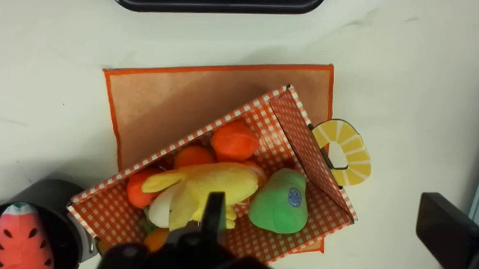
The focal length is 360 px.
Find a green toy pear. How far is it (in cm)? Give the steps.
Pixel: (279, 203)
Opposite edges: (271, 231), (293, 169)
Apparent size = sqrt((293 - 271)**2 + (231 - 169)**2) = 66 px
Real size ~ 7.7 cm
Depth = focal length * real size / apparent size = 360 * 7.7 / 66 = 42.0 cm
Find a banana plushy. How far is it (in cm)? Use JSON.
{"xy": [228, 176], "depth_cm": 38.4}
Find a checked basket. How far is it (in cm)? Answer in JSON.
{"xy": [308, 150], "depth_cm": 40.3}
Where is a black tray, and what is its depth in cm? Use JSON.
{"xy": [220, 6], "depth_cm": 38.5}
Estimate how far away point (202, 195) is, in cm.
37.4
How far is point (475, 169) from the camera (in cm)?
50.3
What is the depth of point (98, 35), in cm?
41.1
